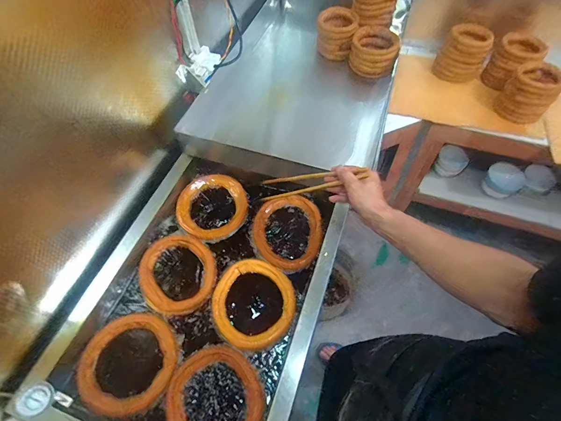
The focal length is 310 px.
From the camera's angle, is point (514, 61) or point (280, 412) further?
point (514, 61)

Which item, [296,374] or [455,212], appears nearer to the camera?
[296,374]

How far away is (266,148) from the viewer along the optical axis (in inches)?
79.43

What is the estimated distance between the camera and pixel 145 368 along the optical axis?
746 mm

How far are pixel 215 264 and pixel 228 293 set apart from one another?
9.6cm

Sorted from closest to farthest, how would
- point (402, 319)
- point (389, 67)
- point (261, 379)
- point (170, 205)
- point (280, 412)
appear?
point (280, 412)
point (261, 379)
point (170, 205)
point (389, 67)
point (402, 319)

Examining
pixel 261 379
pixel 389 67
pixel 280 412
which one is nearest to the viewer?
pixel 280 412

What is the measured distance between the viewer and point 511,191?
4.901 feet

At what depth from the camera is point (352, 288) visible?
156.5cm

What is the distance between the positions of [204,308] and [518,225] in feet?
5.029

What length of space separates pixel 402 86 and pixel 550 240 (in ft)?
3.478

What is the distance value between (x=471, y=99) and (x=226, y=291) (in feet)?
4.011

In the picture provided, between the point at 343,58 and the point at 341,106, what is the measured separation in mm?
328

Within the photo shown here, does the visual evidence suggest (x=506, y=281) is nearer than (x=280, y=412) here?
Yes

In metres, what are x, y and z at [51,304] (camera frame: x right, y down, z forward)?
(-0.644, 0.265, 0.859)

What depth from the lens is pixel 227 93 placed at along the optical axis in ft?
5.819

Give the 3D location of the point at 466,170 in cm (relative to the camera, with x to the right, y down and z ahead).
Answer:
(91.8, -19.5, 151.1)

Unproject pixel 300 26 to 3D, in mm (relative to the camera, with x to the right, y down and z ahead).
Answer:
(113, -1017, 1694)

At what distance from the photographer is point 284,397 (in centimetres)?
67.3

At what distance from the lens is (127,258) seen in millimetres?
891

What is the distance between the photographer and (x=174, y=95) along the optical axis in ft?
3.235

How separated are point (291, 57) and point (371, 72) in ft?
1.910

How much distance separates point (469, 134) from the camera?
3.839ft
